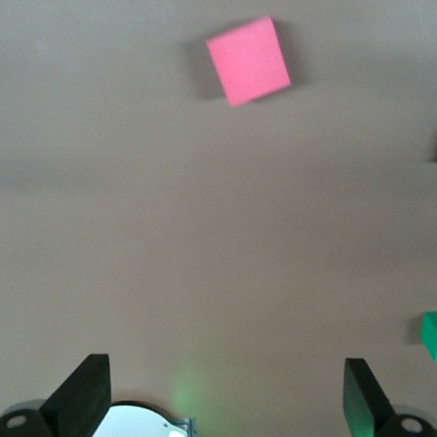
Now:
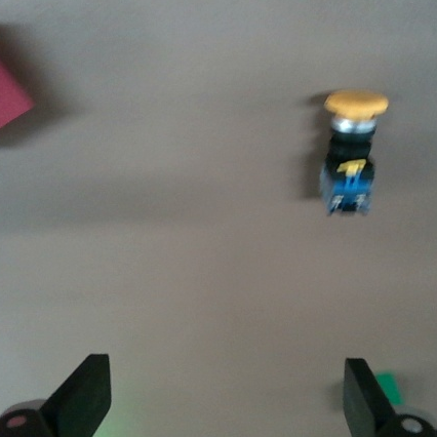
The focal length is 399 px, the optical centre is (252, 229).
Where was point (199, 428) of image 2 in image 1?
[303, 352]
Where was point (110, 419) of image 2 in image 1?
[236, 337]
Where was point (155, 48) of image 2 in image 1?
[372, 50]
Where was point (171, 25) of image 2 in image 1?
[386, 37]
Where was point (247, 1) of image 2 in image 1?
[434, 29]
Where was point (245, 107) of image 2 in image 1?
[414, 94]
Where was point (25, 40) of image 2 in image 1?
[297, 35]
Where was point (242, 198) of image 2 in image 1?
[394, 156]
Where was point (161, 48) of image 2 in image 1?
[376, 51]
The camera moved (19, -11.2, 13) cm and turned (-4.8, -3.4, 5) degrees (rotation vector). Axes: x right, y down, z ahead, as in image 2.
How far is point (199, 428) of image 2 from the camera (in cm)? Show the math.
Same point in image 1: (303, 352)
Lens distortion: small
Corrected for the turn = (303, 352) rotated by (4.8, 3.4, -5) degrees = (335, 311)
Parallax in x = 335 − 199 = 136 px
Pixels from centre = 335 − 252 = 83 px
Depth = (focal length × move right − pixels from centre × move ahead) / parallax = (399 × 19 − 83 × 13) / 136 = (7581 − 1079) / 136 = 6502 / 136 = 47.8 cm
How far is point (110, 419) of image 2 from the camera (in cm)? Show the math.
Same point in image 1: (236, 337)
Lens distortion: small
Corrected for the turn = (236, 337) rotated by (4.8, 3.4, -5) degrees = (268, 302)
Parallax in x = 268 − 110 = 158 px
Pixels from centre = 268 − 252 = 16 px
Depth = (focal length × move right − pixels from centre × move ahead) / parallax = (399 × 19 − 16 × 13) / 158 = (7581 − 208) / 158 = 7373 / 158 = 46.7 cm
